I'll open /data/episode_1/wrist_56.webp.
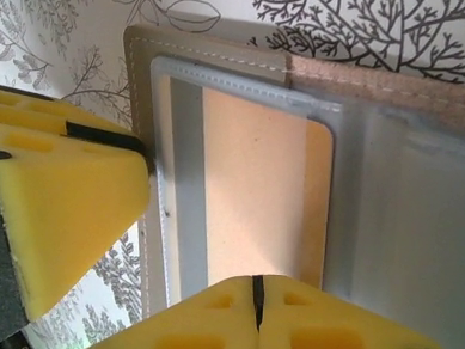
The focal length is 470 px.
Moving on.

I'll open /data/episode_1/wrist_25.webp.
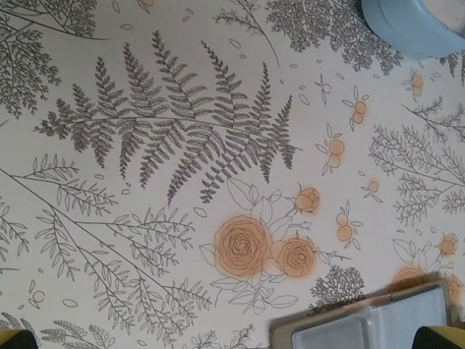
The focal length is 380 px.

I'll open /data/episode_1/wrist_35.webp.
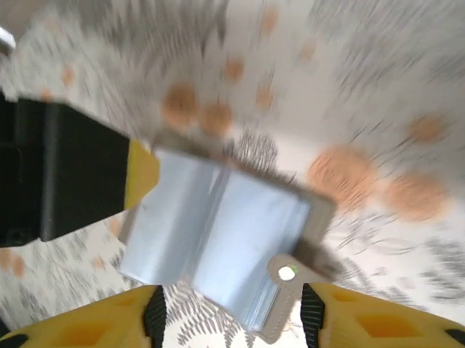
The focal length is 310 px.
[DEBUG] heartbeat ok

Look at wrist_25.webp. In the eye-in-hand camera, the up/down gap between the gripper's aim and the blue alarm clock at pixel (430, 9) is 8.0 cm up.
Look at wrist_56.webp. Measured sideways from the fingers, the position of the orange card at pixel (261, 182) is 0.1 cm right.
